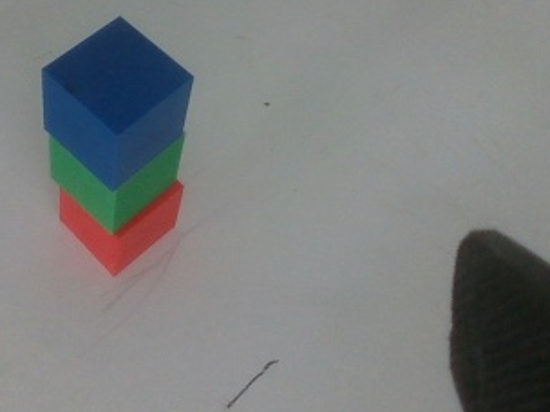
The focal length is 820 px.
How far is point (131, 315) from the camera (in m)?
0.48
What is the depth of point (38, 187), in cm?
52.9
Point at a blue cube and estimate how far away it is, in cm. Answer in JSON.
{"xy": [118, 87], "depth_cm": 37.7}
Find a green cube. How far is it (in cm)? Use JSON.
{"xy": [114, 206], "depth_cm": 41.9}
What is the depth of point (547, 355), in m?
0.09
